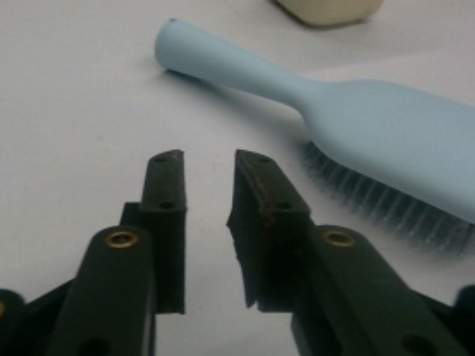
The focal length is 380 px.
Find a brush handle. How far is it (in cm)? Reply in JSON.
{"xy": [193, 54], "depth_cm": 22.5}
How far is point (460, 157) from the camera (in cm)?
15.7
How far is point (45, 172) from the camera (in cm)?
18.8
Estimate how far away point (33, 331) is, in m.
0.064
